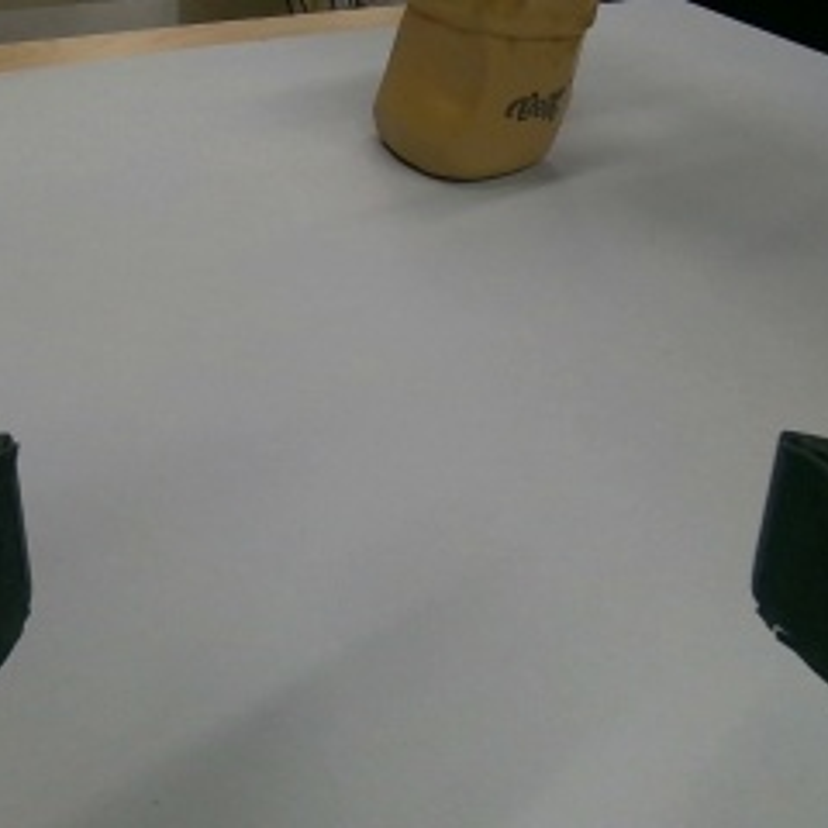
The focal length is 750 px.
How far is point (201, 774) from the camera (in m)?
0.137
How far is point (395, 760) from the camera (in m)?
0.143
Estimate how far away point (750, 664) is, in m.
0.167
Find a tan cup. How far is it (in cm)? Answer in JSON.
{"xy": [484, 53], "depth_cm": 28.8}
